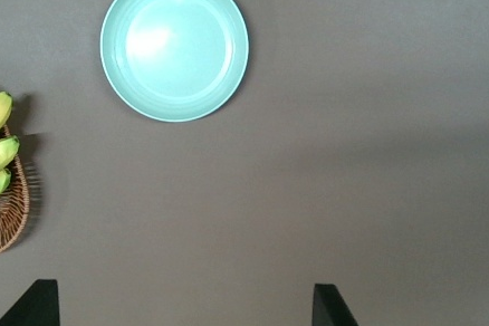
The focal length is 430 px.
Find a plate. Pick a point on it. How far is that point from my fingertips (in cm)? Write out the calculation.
Where the fingertips would meet: pixel (186, 309), depth ≈ 16.4 cm
Plate: pixel (173, 31), depth ≈ 59.0 cm
Ahead = object depth - fingertip depth = 59.0 - 16.4 = 42.6 cm
Right of the fingertips ≈ -4.4 cm
Down from the fingertips ≈ -21.7 cm
Distance = √(ahead² + right² + down²) = √(42.6² + (-4.4)² + (-21.7)²) = 48.0 cm
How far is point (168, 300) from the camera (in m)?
0.681
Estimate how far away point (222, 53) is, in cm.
59.4
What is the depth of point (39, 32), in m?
0.599
